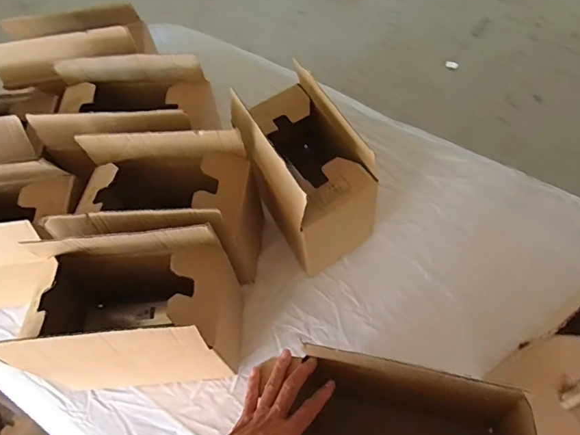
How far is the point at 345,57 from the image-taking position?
2.22m

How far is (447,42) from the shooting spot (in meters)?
2.10

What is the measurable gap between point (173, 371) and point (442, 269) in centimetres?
44.1

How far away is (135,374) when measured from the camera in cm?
64.2

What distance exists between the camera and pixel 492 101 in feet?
6.15

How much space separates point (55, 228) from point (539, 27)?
2.38 meters

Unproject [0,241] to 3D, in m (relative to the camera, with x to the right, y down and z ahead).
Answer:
(-0.357, 0.031, 0.558)

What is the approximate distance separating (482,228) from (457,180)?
4.13 inches

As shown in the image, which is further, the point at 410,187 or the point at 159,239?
the point at 410,187

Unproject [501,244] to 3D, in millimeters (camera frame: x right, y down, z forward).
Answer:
(342, 44, 689)

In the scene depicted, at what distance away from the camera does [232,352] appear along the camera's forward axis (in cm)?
59.6

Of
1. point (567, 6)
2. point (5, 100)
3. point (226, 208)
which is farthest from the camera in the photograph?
point (567, 6)

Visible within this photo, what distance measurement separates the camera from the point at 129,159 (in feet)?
2.09

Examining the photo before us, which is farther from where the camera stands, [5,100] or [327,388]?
[5,100]

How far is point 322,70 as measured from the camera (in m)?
2.16

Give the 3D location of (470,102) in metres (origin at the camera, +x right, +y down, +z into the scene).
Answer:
(0.803, -0.508, 1.922)

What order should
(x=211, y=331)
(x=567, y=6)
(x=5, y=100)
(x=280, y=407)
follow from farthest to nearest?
1. (x=567, y=6)
2. (x=5, y=100)
3. (x=211, y=331)
4. (x=280, y=407)

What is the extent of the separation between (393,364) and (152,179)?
0.43 m

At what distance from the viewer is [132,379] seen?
2.110ft

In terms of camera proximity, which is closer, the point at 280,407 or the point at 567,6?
the point at 280,407

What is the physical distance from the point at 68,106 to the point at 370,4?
1970 millimetres

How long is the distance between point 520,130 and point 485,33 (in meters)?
0.63

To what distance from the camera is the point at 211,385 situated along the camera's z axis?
0.64 metres
